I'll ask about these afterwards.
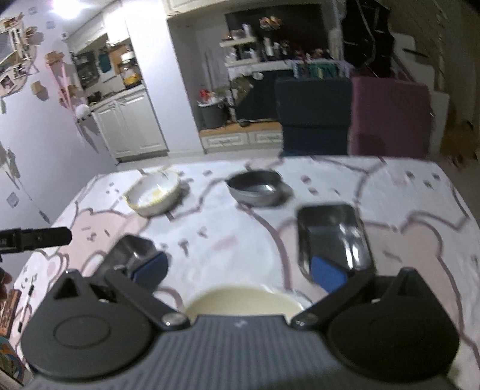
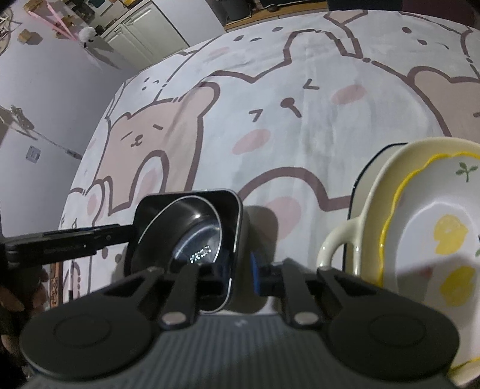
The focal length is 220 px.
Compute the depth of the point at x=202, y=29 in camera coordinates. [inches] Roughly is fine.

About 63 inches.

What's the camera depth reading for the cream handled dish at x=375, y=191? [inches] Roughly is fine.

About 5 inches.

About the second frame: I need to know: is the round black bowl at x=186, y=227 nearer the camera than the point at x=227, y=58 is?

Yes.

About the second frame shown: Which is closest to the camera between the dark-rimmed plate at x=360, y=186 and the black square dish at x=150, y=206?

The dark-rimmed plate.

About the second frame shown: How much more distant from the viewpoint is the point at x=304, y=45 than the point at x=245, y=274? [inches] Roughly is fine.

About 4 inches.

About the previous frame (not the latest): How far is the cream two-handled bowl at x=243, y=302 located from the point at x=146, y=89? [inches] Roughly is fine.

About 93 inches.

